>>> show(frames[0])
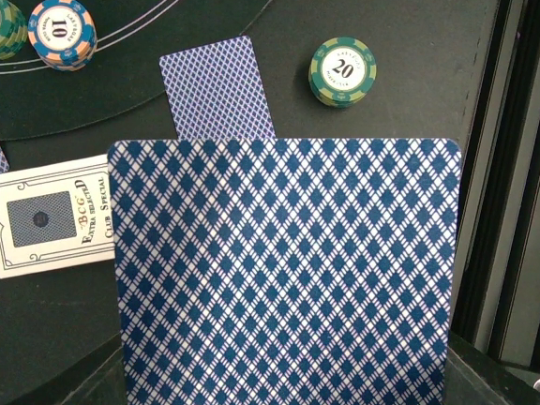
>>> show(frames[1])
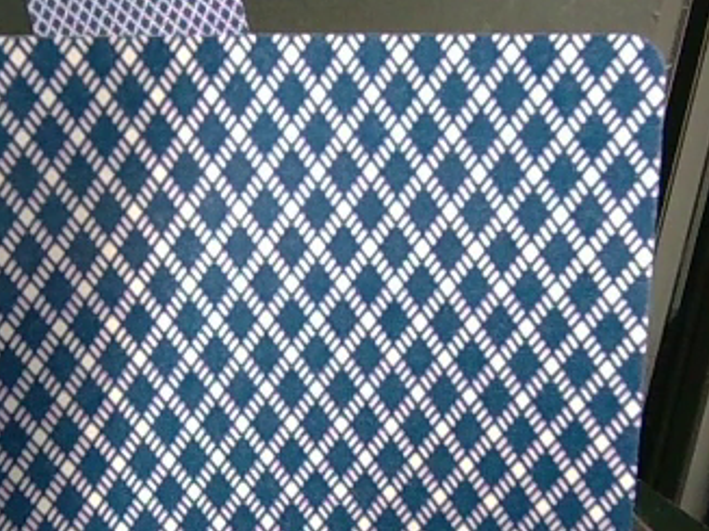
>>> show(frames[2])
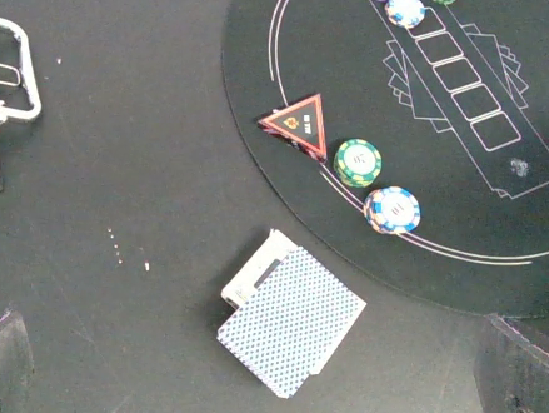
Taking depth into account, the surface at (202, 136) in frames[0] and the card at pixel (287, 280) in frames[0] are 19.2 centimetres apart.
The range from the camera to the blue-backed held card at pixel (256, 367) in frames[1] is 6.8 centimetres.
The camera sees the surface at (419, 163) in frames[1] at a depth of 6.6 centimetres.
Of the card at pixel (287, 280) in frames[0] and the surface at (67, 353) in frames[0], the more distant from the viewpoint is the surface at (67, 353) in frames[0].
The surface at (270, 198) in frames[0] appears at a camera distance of 6.7 centimetres.
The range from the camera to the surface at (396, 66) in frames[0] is 24.2 centimetres.
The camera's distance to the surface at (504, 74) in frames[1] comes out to 6.6 centimetres.
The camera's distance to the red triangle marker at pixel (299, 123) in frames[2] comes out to 43.5 centimetres.
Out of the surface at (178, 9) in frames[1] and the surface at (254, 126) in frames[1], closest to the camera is the surface at (254, 126) in frames[1].
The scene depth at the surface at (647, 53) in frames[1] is 6.6 centimetres.
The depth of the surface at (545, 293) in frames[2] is 43.6 centimetres.
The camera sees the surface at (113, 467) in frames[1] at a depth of 6.8 centimetres.
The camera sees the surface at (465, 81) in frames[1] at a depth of 6.6 centimetres.
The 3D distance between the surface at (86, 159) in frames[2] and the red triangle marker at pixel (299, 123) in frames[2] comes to 18.4 centimetres.
